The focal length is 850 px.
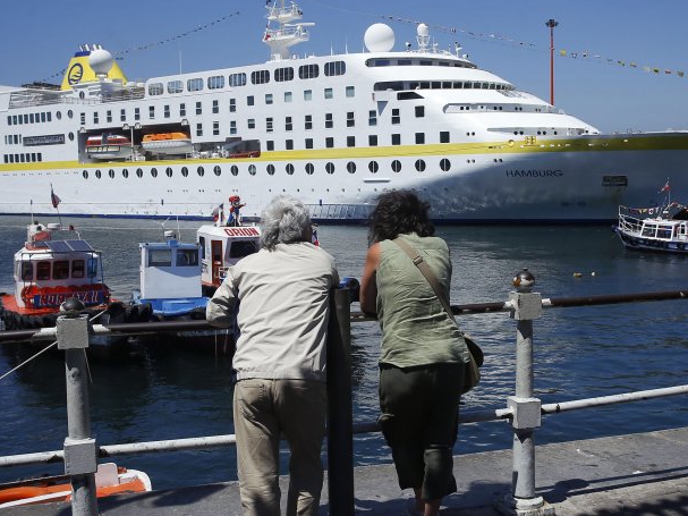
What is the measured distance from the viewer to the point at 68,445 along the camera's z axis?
3242mm

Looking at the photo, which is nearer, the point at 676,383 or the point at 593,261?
the point at 676,383

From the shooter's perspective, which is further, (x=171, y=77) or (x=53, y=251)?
(x=171, y=77)

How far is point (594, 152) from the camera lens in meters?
39.5

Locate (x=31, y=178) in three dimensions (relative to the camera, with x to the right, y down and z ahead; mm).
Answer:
(-22953, -5838, 64225)

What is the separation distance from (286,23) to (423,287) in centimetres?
5128

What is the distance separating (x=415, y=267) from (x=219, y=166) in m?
49.5

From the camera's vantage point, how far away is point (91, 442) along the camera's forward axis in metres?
3.26

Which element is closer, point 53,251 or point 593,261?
point 53,251

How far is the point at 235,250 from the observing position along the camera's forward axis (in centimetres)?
1805

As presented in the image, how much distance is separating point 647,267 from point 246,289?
28628 mm

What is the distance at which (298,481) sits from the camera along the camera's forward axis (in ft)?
10.8

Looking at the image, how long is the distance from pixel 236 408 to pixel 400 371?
66cm

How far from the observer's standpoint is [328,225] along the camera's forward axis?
4808cm

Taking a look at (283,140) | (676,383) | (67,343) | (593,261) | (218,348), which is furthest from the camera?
(283,140)

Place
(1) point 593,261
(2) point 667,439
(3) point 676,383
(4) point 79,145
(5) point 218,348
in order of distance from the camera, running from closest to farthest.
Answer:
(2) point 667,439 → (3) point 676,383 → (5) point 218,348 → (1) point 593,261 → (4) point 79,145

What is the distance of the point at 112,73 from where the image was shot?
65478mm

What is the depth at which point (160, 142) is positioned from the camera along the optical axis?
5550 centimetres

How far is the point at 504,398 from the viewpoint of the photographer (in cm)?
1274

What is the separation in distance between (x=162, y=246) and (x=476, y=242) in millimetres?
21868

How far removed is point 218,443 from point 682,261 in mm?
30918

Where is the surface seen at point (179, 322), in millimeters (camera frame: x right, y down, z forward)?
(-693, 273, 3654)

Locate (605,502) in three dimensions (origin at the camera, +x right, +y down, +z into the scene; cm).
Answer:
(122, 115, 392)
